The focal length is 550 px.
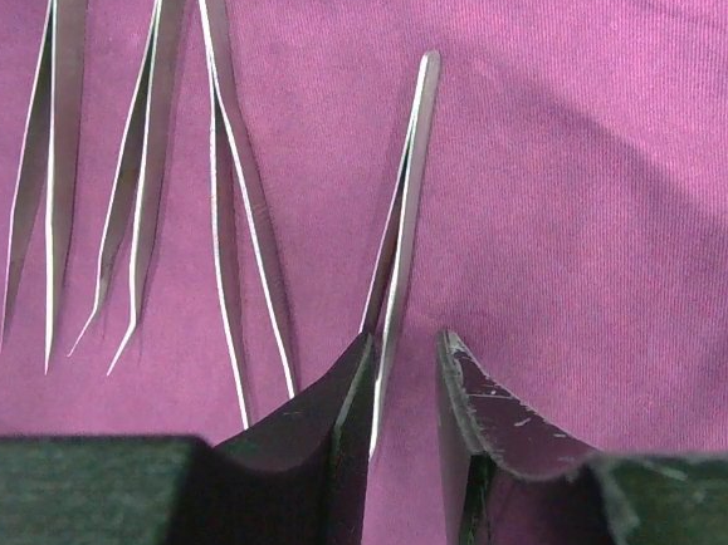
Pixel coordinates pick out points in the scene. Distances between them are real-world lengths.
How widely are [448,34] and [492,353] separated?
0.267 feet

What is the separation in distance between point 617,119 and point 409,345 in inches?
3.09

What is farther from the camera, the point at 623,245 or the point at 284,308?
the point at 284,308

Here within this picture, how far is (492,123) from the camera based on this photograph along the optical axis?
0.128 metres

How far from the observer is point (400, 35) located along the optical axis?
5.00 inches

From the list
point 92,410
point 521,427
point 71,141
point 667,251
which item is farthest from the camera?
point 92,410

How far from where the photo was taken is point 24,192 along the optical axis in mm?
168

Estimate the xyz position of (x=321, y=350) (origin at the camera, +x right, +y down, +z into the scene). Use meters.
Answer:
(-0.012, 0.023, 0.159)

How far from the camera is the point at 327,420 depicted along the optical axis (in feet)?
0.283

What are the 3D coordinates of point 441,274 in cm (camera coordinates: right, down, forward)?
(2.1, 0.0, 14.3)

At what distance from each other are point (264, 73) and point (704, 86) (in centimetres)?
10.3

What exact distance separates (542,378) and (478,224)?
46mm

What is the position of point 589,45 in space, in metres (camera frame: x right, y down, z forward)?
(0.050, -0.050, 0.117)

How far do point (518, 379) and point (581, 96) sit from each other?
0.075 meters

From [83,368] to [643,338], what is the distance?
171 millimetres

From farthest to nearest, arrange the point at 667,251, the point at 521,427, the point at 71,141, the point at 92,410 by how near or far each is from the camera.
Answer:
the point at 92,410 > the point at 71,141 > the point at 667,251 > the point at 521,427

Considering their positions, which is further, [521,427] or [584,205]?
[584,205]

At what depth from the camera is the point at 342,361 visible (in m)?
0.120

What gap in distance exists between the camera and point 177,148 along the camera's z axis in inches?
5.95

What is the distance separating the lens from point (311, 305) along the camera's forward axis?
0.155 meters

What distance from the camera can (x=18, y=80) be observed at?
0.515 ft

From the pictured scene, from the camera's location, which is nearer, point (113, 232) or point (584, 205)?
point (584, 205)

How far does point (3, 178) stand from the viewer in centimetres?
16.9
